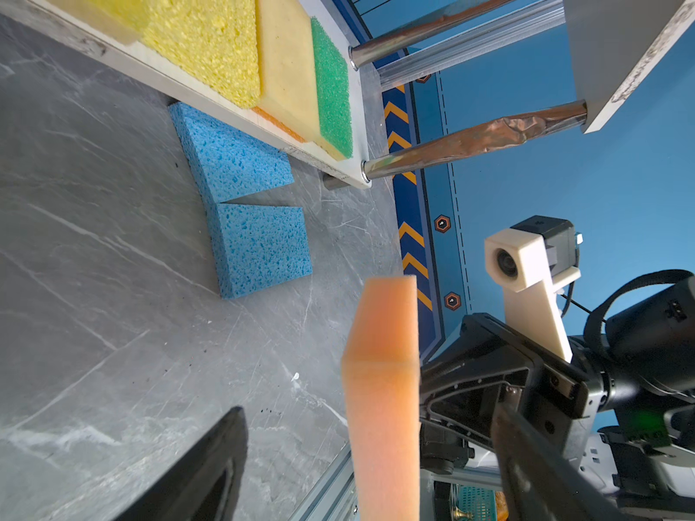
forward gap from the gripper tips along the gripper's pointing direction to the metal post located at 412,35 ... 41.3 centimetres
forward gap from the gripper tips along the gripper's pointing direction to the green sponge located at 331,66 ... 30.6 centimetres
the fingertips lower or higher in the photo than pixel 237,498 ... higher
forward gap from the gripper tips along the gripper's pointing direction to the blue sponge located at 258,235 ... 20.1 centimetres
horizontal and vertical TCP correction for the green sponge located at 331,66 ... left: 3.8 centimetres / up: 11.8 centimetres
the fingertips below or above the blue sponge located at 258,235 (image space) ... below
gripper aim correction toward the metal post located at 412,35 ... right: 6.2 centimetres / up: 16.0 centimetres
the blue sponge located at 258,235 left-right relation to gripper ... left
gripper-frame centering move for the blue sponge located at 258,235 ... left: 10.5 centimetres / down: 2.3 centimetres
